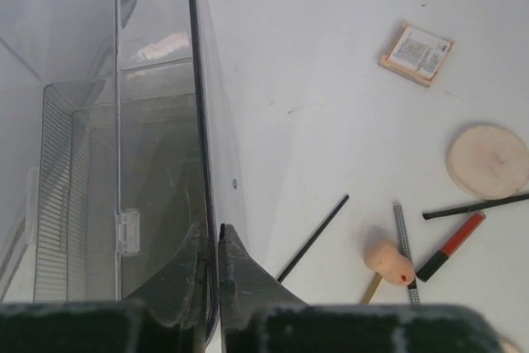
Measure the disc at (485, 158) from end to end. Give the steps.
True span ≈ 8.7 cm
Edges: (461, 134), (518, 191)
Apparent span = √((518 − 461)² + (191 − 134)²) = 81 px
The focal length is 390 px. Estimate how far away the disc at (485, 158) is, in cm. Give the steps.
Distance from the camera = focal length × true span ÷ apparent span = 390 × 8.7 ÷ 81 = 41.9 cm
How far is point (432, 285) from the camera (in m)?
0.43
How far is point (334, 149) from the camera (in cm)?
49.0
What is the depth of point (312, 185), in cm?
48.1
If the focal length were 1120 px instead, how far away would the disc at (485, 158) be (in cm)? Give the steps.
Distance from the camera = focal length × true span ÷ apparent span = 1120 × 8.7 ÷ 81 = 120.3 cm
